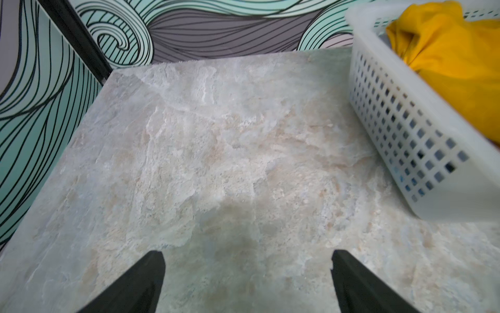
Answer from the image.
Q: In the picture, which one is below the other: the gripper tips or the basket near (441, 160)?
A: the gripper tips
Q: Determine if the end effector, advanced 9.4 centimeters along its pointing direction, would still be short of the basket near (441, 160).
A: no
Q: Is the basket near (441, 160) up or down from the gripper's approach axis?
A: up
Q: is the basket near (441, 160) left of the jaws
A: no
